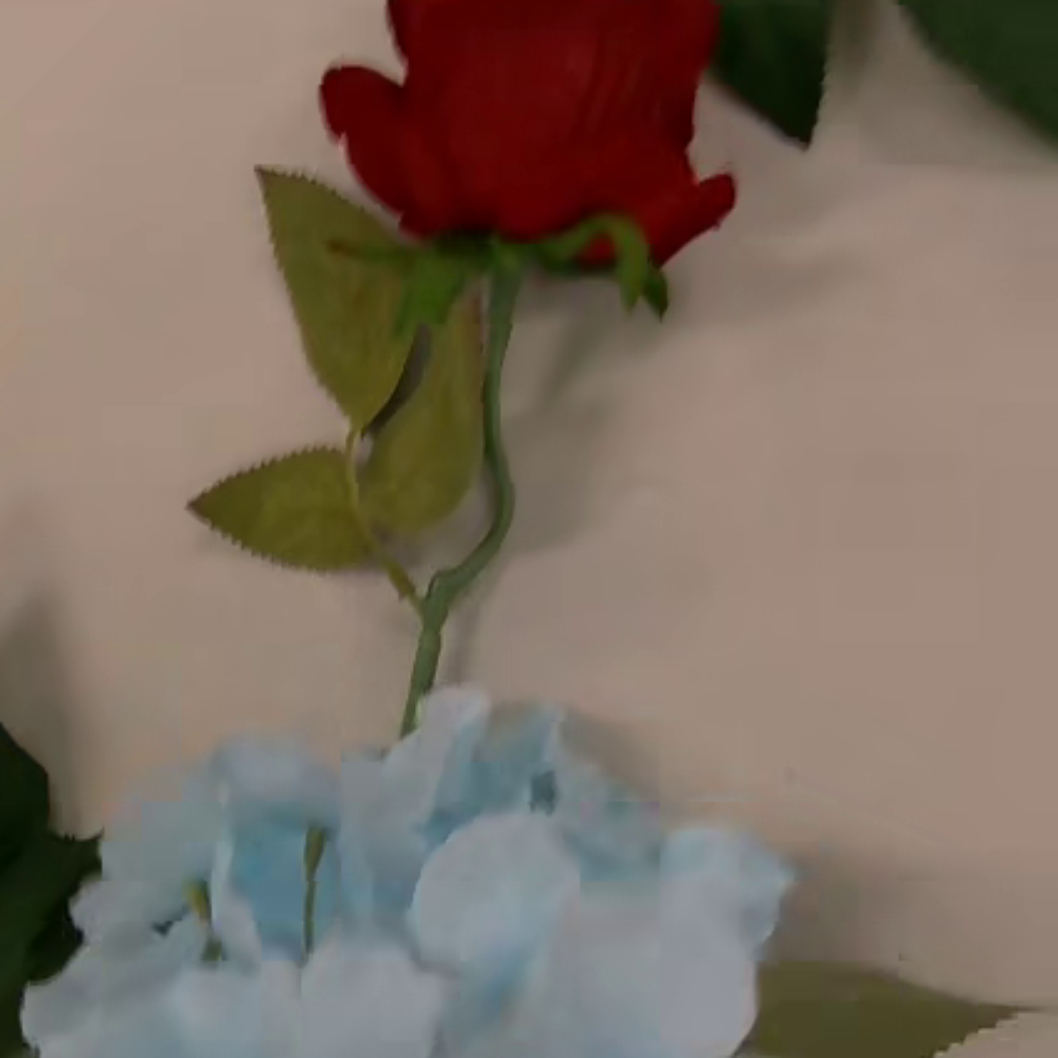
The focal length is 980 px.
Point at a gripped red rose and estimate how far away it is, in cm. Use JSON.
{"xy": [541, 58], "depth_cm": 17.8}
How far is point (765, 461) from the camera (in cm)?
22.0
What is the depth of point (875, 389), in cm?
21.2
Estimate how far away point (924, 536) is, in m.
0.208
